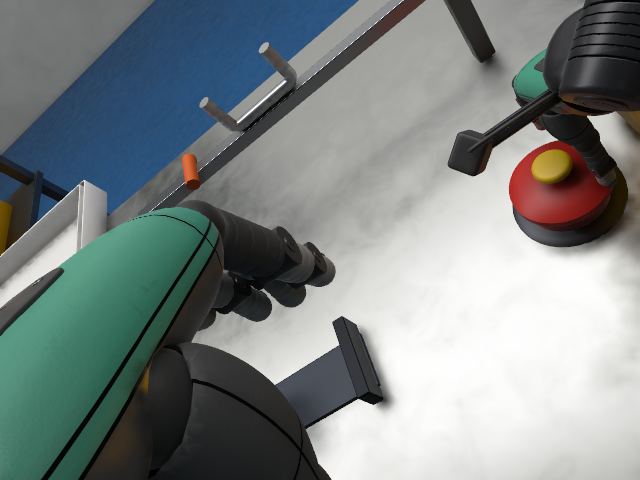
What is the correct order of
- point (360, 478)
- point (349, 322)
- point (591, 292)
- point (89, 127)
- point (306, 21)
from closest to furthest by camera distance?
1. point (591, 292)
2. point (360, 478)
3. point (349, 322)
4. point (306, 21)
5. point (89, 127)

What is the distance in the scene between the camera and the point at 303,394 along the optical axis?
2.040ft

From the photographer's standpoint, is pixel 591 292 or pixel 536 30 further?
pixel 536 30

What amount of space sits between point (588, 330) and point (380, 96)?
0.456m

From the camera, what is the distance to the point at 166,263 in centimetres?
11.0

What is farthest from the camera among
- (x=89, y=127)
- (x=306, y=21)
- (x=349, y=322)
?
(x=89, y=127)

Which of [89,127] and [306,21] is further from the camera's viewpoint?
[89,127]

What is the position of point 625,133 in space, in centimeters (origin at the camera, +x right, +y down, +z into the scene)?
(31.6, -11.0, 53.6)

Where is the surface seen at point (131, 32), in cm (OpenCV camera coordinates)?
(-153.5, -169.0, 422.7)

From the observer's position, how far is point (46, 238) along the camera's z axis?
3.995 ft

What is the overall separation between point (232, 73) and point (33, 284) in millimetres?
3004

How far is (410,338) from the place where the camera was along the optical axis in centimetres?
57.7

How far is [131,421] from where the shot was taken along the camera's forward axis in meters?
0.083

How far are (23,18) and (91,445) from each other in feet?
16.204

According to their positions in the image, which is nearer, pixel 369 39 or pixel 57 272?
pixel 57 272

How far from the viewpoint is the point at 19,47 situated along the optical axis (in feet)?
13.846

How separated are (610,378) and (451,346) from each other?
149 mm

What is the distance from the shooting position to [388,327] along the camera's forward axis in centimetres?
60.0

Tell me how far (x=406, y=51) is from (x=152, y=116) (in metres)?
2.811

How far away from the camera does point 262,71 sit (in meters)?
2.739

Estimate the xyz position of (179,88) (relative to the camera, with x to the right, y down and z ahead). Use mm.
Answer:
(-877, -945, 3239)

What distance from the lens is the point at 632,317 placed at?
1.506 feet

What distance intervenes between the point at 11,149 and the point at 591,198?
5.316 metres
